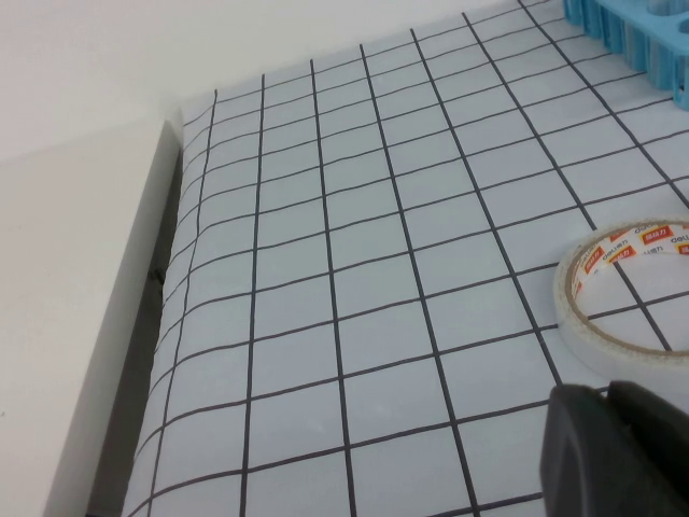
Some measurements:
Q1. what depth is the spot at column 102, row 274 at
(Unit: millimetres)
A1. around 469 mm

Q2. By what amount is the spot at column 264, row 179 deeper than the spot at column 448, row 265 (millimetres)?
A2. around 129 mm

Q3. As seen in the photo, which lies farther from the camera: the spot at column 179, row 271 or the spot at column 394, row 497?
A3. the spot at column 179, row 271

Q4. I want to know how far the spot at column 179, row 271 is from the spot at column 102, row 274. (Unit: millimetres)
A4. around 70 mm

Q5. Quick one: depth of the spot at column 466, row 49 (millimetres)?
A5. around 553 mm

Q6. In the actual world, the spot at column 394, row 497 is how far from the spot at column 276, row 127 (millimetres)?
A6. around 358 mm

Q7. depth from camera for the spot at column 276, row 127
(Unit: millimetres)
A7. around 545 mm

